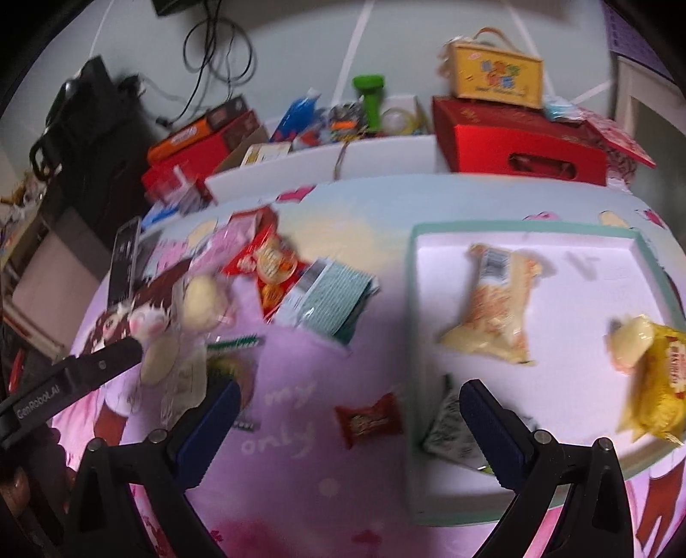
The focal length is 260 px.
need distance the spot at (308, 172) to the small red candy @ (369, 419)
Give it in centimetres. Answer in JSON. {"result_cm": 36.4}
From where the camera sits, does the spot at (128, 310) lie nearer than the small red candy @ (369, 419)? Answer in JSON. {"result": false}
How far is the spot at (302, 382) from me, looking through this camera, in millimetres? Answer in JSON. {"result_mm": 192}
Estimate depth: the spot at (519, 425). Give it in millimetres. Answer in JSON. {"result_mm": 66}
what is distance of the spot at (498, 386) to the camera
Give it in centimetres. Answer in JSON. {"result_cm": 15.4}
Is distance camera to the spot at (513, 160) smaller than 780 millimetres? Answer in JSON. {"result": true}
